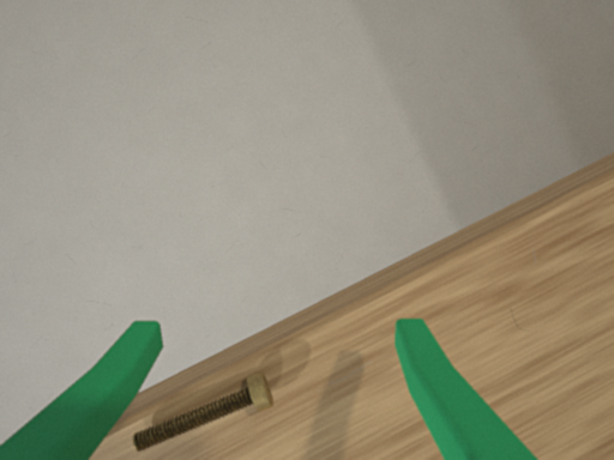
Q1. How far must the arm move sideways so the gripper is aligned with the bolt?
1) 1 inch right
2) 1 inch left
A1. 2)

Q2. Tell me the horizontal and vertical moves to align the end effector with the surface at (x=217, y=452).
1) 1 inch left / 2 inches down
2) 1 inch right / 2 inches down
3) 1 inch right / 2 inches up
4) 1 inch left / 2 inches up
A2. 1)

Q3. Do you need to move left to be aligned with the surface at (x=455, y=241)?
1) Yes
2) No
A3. 2)

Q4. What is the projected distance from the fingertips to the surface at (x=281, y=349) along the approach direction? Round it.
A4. 1 inch

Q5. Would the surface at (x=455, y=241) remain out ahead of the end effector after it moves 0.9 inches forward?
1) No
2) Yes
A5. 2)

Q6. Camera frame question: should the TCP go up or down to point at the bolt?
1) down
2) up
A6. 1)

